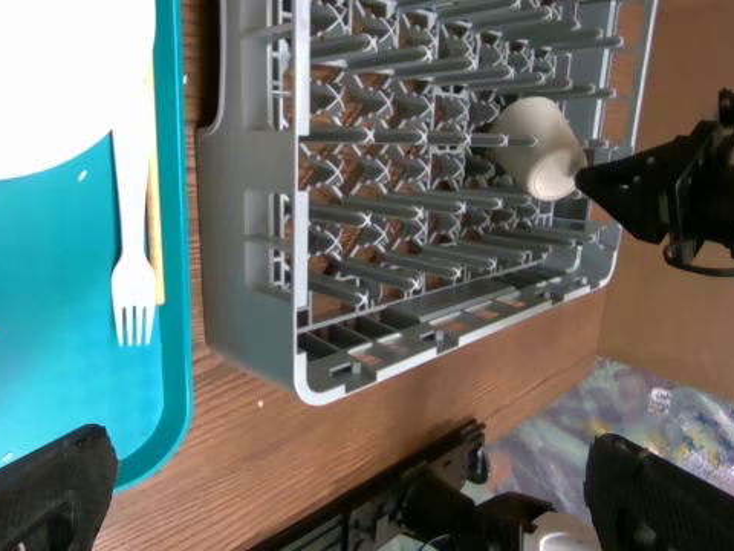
When listing objects in order starting from the image's left edge, does the cup come before or after the gripper?
after

Where would the cup land, bottom or top, once the image is given a quarter-turn clockwise?
bottom

